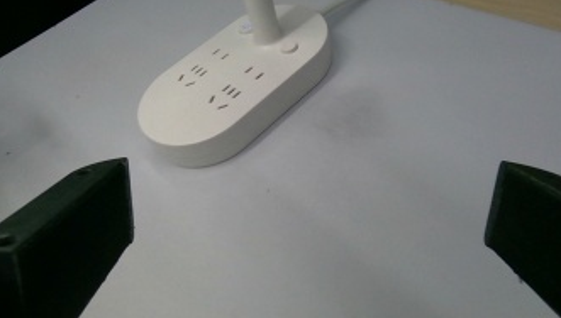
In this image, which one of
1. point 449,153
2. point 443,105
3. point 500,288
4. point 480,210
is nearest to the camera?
point 500,288

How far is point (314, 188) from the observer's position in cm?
24.9

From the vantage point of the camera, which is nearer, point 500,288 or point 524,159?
point 500,288

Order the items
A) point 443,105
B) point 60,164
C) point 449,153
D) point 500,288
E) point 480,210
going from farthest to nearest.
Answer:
1. point 60,164
2. point 443,105
3. point 449,153
4. point 480,210
5. point 500,288

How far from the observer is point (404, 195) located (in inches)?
9.17

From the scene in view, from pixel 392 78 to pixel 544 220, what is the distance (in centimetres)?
23.1

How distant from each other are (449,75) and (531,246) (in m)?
0.228

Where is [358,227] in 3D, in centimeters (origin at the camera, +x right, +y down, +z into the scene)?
(4.7, 4.1, 22.7)

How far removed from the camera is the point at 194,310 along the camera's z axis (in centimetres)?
22.0

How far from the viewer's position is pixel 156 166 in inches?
11.46

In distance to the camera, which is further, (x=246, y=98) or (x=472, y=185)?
(x=246, y=98)

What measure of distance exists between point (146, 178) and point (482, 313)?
23.5 centimetres

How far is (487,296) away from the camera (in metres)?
0.192

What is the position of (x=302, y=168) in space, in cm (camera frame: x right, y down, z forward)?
(1.5, 0.6, 26.1)

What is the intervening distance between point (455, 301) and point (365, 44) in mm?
217

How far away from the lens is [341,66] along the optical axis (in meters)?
0.312

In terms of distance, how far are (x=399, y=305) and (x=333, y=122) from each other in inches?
5.26

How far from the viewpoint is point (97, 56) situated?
406 millimetres

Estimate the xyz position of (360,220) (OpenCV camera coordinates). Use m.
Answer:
(0.049, 0.038, 0.230)

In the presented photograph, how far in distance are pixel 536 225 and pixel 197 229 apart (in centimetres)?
20.7

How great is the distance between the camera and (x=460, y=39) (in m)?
0.299

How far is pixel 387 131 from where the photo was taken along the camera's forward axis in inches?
10.37

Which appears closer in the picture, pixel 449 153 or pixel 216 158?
pixel 449 153
